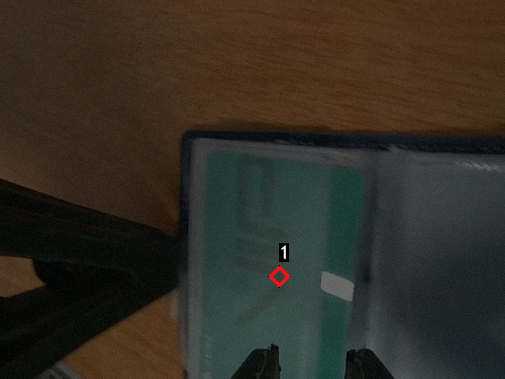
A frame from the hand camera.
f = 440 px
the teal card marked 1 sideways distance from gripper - 1.0 centimetres to the left
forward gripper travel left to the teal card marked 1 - 4.0 centimetres
